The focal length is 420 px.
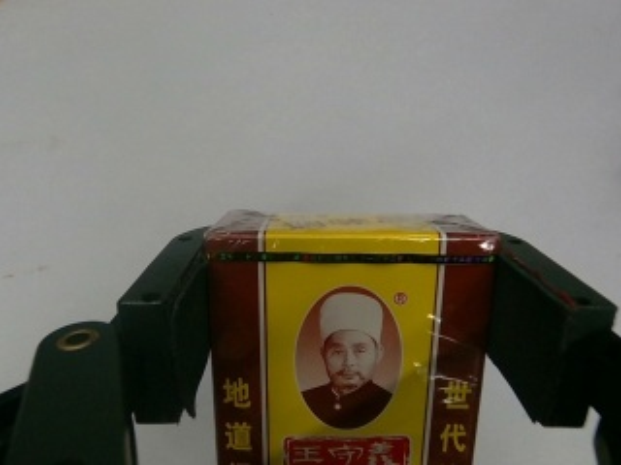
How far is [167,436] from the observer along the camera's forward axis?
0.16m

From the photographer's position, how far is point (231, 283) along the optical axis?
3.05 inches

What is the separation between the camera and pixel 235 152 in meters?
0.21

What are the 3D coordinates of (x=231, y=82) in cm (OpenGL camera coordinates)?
(-4.4, 8.4, -23.4)

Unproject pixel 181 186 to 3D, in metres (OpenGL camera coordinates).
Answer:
(-0.063, 0.022, -0.204)

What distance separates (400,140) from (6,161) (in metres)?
0.20

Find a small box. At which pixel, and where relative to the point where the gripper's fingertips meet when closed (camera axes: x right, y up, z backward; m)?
(348, 340), offset (0.000, -0.013, 0.034)

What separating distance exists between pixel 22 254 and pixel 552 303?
20.6 cm

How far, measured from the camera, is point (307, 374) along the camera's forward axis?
81 mm

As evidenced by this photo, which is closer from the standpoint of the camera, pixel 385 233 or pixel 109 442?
pixel 109 442

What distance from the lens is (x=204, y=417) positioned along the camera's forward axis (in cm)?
16.0

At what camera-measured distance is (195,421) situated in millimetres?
160

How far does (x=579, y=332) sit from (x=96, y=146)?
22.0 cm

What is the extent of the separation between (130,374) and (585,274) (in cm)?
19.7

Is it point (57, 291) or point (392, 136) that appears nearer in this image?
point (57, 291)

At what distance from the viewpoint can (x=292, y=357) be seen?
81 millimetres

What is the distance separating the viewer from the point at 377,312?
78 mm

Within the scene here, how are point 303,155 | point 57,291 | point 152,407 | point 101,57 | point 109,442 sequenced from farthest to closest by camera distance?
point 101,57, point 303,155, point 57,291, point 152,407, point 109,442
